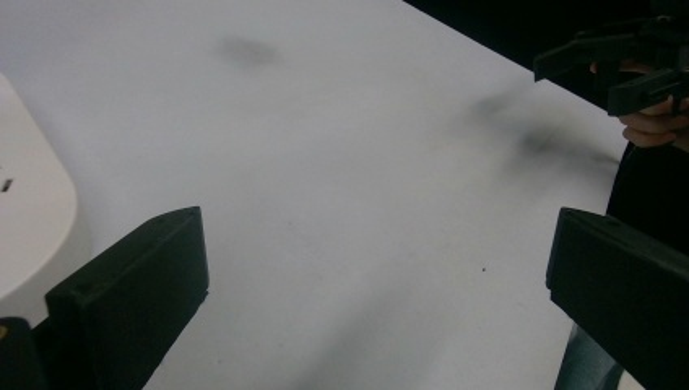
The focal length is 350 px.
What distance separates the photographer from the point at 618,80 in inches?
12.86

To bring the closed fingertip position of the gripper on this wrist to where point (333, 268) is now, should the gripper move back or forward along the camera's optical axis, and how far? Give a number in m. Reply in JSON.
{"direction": "forward", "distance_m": 0.086}

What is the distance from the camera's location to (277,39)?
14.76 inches

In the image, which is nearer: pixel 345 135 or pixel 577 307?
pixel 577 307

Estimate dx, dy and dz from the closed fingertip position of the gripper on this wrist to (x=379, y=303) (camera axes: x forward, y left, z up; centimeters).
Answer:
(7.9, -0.9, -5.1)

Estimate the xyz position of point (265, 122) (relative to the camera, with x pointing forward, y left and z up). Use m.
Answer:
(0.274, 0.061, 0.056)

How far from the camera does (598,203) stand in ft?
1.08

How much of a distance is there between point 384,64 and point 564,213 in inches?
14.28

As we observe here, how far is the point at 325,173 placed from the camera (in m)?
0.25

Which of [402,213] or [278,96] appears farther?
[278,96]

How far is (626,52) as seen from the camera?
11.86 inches

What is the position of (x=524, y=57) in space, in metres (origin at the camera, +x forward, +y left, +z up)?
(0.669, -0.342, 0.263)

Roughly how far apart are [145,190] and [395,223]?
154 mm

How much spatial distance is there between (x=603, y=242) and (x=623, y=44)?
32.5 centimetres

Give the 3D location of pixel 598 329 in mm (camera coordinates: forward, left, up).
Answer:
(73, -53, -28)

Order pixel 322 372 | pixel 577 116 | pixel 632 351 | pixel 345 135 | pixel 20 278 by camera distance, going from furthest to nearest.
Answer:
pixel 577 116 > pixel 345 135 > pixel 322 372 > pixel 20 278 > pixel 632 351

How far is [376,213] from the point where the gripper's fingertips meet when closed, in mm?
127

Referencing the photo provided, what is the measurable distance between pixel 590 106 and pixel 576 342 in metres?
0.43

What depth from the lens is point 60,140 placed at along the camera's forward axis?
208 mm

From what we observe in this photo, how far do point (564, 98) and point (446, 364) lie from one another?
1.556ft

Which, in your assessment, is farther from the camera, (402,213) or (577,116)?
(577,116)

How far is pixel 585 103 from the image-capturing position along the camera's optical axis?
51.3cm

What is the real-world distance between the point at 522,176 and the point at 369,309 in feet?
0.72

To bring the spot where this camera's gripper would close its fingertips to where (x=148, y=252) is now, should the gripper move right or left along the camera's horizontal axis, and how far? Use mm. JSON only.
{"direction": "left", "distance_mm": 47}

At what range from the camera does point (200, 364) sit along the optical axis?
148 mm

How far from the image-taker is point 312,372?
0.520 feet

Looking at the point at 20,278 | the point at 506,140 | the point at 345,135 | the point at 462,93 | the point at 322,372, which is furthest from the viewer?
the point at 462,93
